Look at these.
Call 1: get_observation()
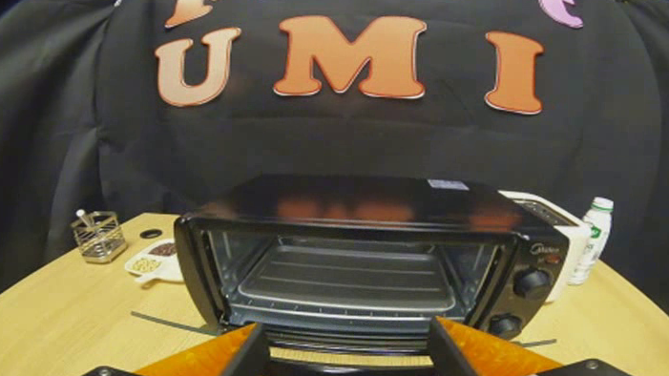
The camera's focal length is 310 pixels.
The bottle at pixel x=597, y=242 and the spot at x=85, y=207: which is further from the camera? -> The spot at x=85, y=207.
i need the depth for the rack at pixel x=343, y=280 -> Approx. 35.5 cm.
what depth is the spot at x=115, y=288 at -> Approx. 40.3 cm.
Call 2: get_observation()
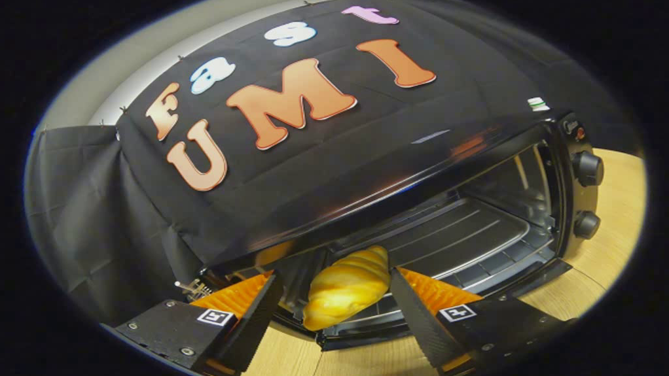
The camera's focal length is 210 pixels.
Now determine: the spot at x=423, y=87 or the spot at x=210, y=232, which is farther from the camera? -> The spot at x=210, y=232.
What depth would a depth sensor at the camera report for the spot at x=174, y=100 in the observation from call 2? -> Approx. 68.8 cm.
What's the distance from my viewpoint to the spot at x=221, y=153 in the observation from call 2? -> Approx. 73.7 cm.
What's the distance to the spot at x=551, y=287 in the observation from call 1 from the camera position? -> Approx. 22.4 cm.
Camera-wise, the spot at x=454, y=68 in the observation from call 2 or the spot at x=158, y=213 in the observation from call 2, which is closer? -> The spot at x=454, y=68 in the observation from call 2.
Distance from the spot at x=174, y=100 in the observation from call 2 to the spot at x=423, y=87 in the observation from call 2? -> Approx. 103.7 cm.
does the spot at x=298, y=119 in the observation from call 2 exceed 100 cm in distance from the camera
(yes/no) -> No.
